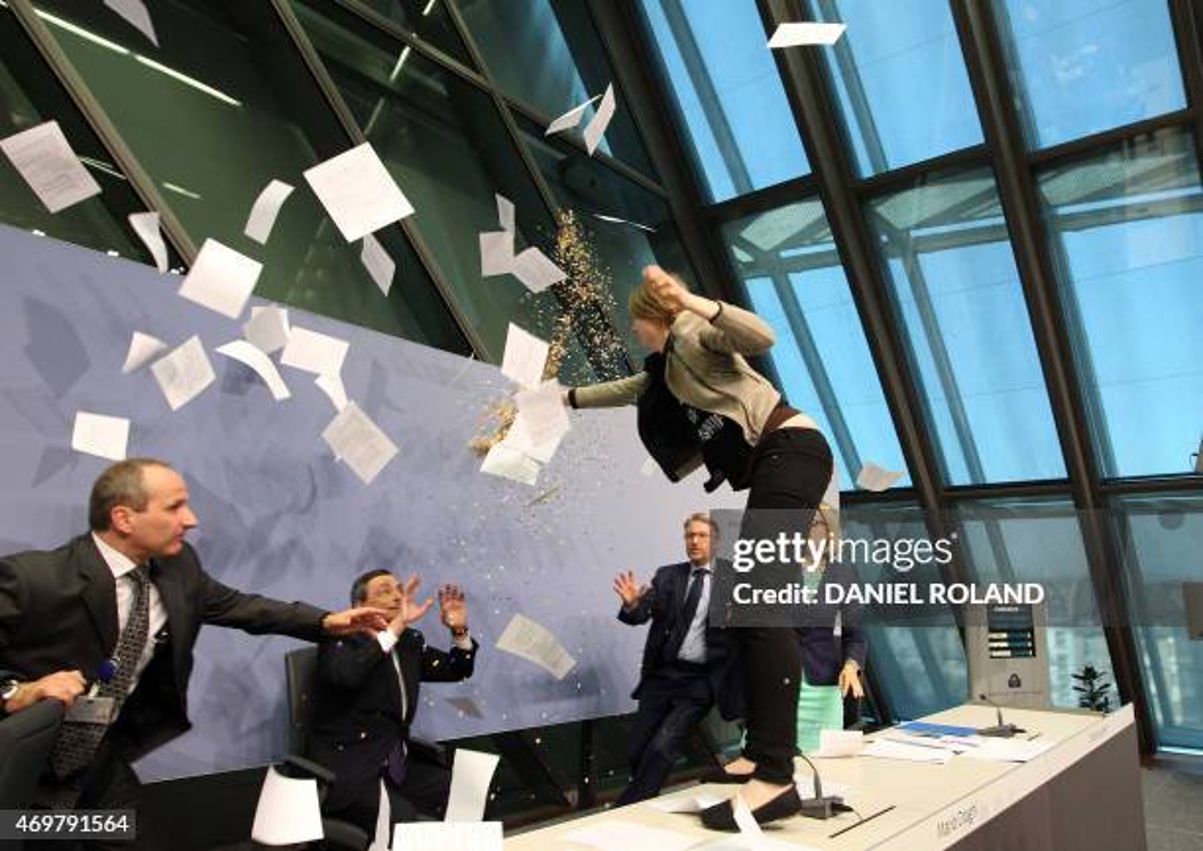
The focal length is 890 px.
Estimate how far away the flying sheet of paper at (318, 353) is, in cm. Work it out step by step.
Edges: (284, 343), (344, 361)
True size ≈ 19.7 cm
Apparent size = √((344 − 284)² + (361 − 343)²) = 63 px
Depth = focal length × true size / apparent size = 890 × 19.7 / 63 = 278.3 cm
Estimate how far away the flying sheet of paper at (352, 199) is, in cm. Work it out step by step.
Edges: (334, 156), (382, 229)
True size ≈ 23.0 cm
Apparent size = √((382 − 334)² + (229 − 156)²) = 87 px
Depth = focal length × true size / apparent size = 890 × 23.0 / 87 = 235.3 cm
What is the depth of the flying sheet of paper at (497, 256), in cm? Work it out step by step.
Edges: (496, 230), (496, 276)
True size ≈ 19.9 cm
Apparent size = 276 − 230 = 46 px
Depth = focal length × true size / apparent size = 890 × 19.9 / 46 = 385.0 cm
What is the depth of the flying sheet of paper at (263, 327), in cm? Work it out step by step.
Edges: (270, 305), (270, 355)
True size ≈ 15.3 cm
Apparent size = 355 − 305 = 50 px
Depth = focal length × true size / apparent size = 890 × 15.3 / 50 = 272.3 cm
